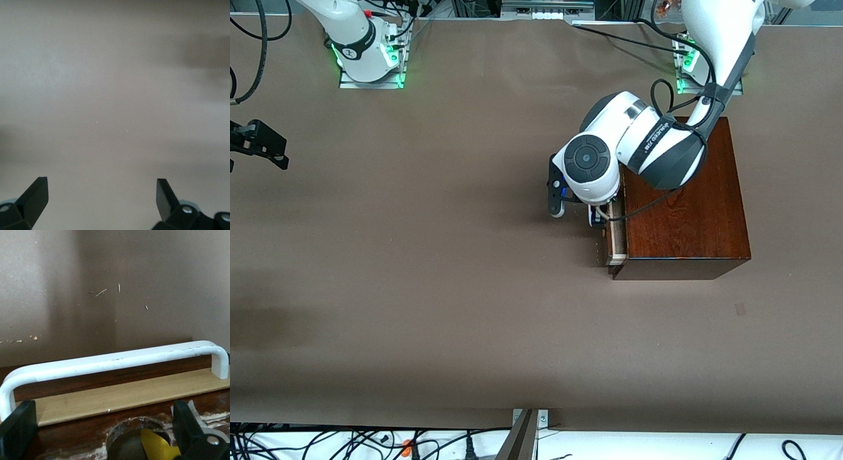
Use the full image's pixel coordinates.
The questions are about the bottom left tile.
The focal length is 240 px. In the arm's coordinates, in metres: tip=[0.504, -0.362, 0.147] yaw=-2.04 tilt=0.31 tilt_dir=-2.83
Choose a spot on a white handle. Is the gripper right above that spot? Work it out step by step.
White handle: at (111, 363)
Where the gripper would land: (103, 403)
Offset right in the picture: about 0.006 m
Offset up in the picture: about 0.032 m
Picture right, in the arm's axes = (cos(yaw), sin(yaw)) = (cos(-2.04), sin(-2.04)) = (-0.452, -0.892)
Picture up, in the arm's axes = (-sin(yaw), cos(yaw)) = (0.892, -0.452)
Move = offset right * picture right + offset up * picture up = 0.006 * (-0.452, -0.892) + 0.032 * (0.892, -0.452) = (0.026, -0.020) m
Goal = tip + move = (0.504, -0.362) + (0.026, -0.020) = (0.530, -0.382) m
Length of the move = sqrt(0.026^2 + (-0.020)^2) = 0.033 m
Lined up (within 0.02 m)? 0.033 >= 0.02, so no
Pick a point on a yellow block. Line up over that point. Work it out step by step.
Yellow block: at (157, 447)
Where the gripper would land: (103, 403)
Offset right in the picture: about 0.037 m
Offset up in the picture: about -0.035 m
Picture right, in the arm's axes = (cos(yaw), sin(yaw)) = (cos(-2.04), sin(-2.04)) = (-0.452, -0.892)
Picture up, in the arm's axes = (-sin(yaw), cos(yaw)) = (0.892, -0.452)
Move = offset right * picture right + offset up * picture up = 0.037 * (-0.452, -0.892) + (-0.035) * (0.892, -0.452) = (-0.048, -0.017) m
Goal = tip + move = (0.504, -0.362) + (-0.048, -0.017) = (0.456, -0.379) m
Length of the move = sqrt((-0.048)^2 + (-0.017)^2) = 0.051 m
Lined up before the move (within 0.02 m)? 0.051 >= 0.02, so no
